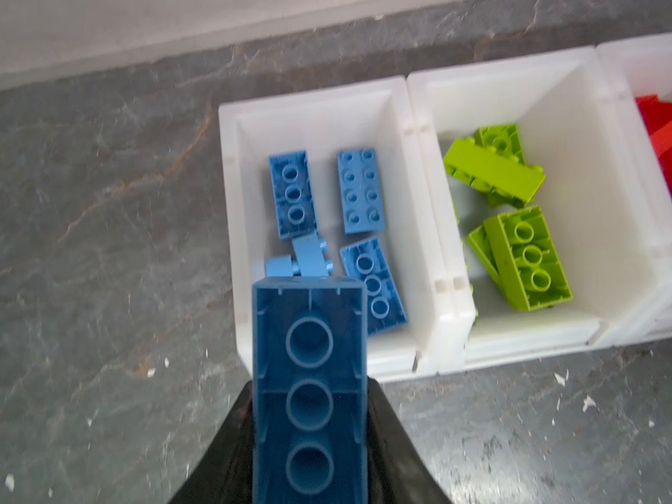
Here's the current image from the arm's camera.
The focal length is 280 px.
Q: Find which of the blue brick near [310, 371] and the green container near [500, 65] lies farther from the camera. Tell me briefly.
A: Probably the green container.
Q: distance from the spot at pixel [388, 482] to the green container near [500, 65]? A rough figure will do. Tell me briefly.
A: Roughly 8 in.
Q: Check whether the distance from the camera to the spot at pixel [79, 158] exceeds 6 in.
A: Yes.
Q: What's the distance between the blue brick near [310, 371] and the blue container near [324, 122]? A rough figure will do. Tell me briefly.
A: About 6 in, straight-line.
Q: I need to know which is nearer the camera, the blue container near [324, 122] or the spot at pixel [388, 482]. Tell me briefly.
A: The spot at pixel [388, 482], by the look of it.
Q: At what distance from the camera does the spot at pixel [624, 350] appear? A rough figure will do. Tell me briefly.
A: Its depth is about 10 in.
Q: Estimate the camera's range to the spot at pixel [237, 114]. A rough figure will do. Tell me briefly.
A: Looks like 7 in.
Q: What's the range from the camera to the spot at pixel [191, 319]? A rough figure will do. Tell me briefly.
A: Its depth is about 9 in.
